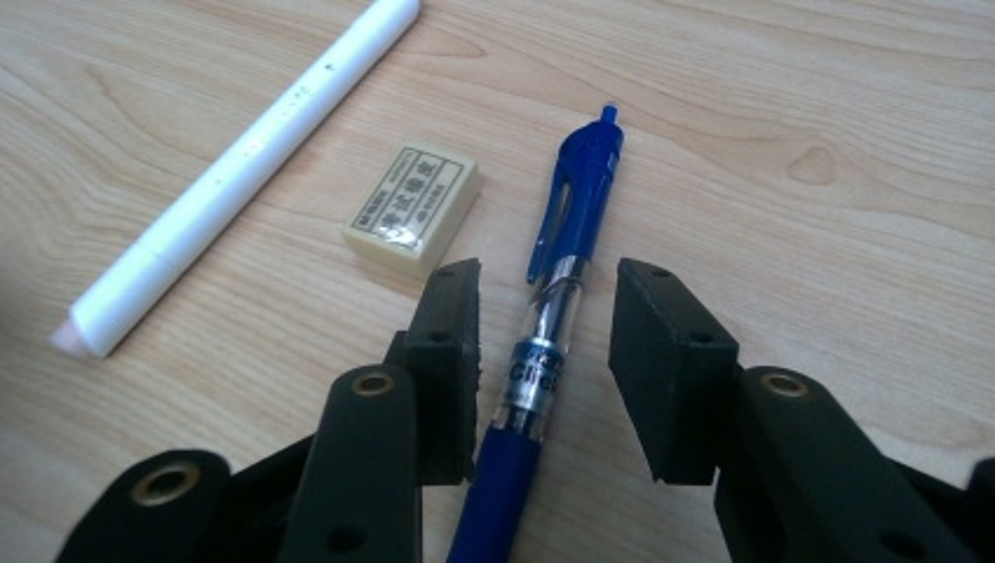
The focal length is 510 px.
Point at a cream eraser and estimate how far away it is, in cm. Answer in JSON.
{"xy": [414, 209], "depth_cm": 12.5}
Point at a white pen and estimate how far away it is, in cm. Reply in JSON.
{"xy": [233, 165], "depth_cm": 13.6}
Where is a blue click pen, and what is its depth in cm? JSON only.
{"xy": [573, 186], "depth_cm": 13.0}
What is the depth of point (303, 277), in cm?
13.2
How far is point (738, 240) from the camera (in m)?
0.131
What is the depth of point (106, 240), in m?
0.140
